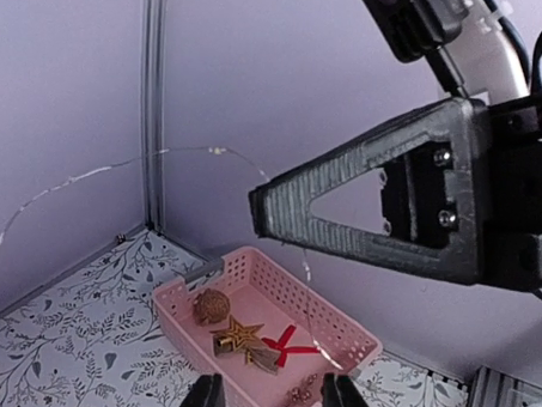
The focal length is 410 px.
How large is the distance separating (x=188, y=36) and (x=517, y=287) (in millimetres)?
663

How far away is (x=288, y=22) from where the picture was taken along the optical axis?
55.2cm

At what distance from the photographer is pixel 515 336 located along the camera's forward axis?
56.3 centimetres

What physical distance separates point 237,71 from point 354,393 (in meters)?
0.611

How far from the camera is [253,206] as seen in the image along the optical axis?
0.126 metres

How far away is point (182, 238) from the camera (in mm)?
885

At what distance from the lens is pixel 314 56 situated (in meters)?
0.557

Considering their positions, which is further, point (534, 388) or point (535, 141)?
point (534, 388)

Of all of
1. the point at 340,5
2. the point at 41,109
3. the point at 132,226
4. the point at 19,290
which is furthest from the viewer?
the point at 132,226

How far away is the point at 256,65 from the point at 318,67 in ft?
0.350

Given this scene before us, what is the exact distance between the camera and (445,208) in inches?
5.14

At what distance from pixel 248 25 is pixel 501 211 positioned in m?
0.550

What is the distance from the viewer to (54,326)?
589 millimetres

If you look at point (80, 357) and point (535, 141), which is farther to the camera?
point (80, 357)

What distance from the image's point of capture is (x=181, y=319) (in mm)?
648

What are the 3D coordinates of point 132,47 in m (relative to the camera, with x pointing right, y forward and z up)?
(-0.249, 0.663, 0.277)

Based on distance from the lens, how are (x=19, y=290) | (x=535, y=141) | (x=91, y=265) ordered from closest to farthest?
(x=535, y=141), (x=19, y=290), (x=91, y=265)

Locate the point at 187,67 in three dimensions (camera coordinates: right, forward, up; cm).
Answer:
(-14.9, 68.4, 23.9)

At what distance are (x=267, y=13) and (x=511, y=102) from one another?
1.671 ft

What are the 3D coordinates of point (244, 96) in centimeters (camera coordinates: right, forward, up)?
(-4.3, 64.8, 17.4)

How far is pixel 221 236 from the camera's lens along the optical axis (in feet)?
2.664

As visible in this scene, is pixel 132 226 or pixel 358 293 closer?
pixel 358 293

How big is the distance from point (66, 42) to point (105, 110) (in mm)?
156
